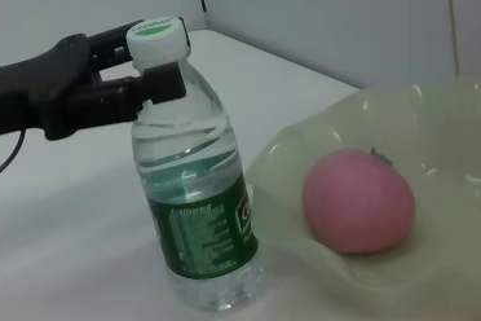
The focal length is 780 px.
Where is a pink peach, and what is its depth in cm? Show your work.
Position in the image: (358, 201)
Endpoints: (303, 201), (414, 201)
Span in pixels = 414 - 303 = 111 px
Real span ≈ 6.5 cm
Depth = focal length * real span / span in pixels = 780 * 6.5 / 111 = 45.7 cm
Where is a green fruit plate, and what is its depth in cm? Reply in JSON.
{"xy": [455, 124], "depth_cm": 52.7}
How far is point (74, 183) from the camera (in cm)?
66.3
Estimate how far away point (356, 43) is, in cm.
67.3
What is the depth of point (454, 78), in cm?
57.8
